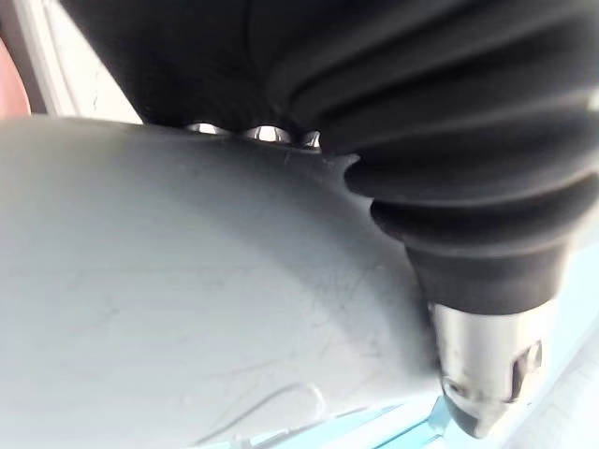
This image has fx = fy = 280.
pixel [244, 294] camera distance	69 mm.
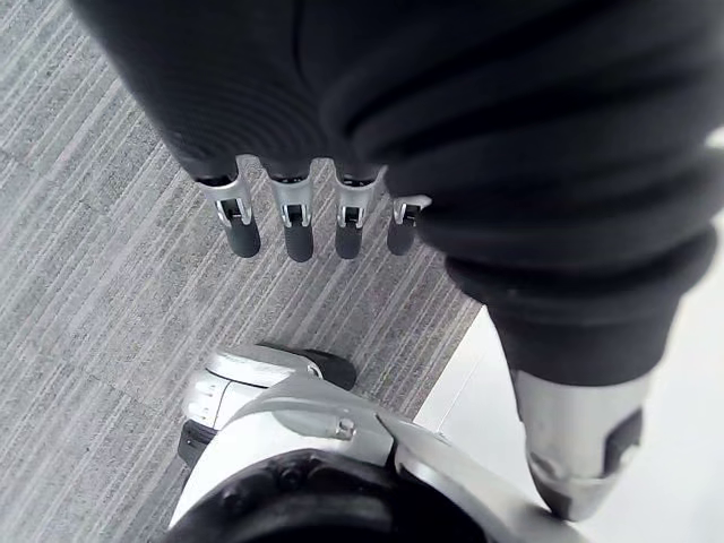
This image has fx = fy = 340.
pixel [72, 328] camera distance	531 mm.
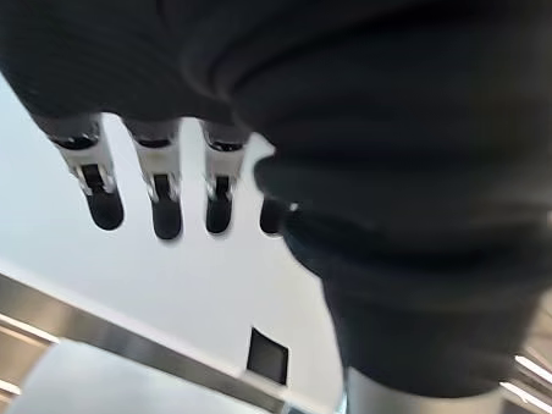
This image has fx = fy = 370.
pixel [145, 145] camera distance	146 mm.
